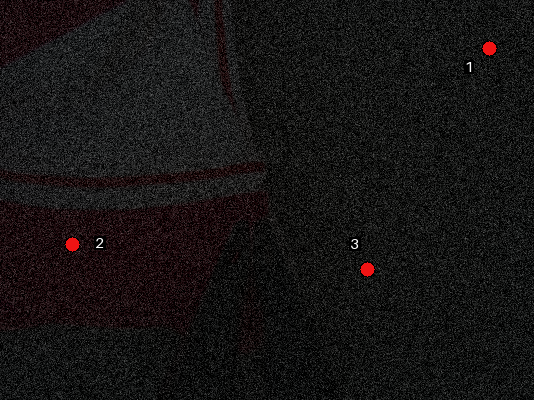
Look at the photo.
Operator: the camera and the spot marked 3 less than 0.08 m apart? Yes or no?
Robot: No
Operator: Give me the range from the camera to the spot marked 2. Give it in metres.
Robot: 0.112
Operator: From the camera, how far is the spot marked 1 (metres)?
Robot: 0.126
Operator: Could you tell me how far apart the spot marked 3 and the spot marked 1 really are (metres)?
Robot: 0.114
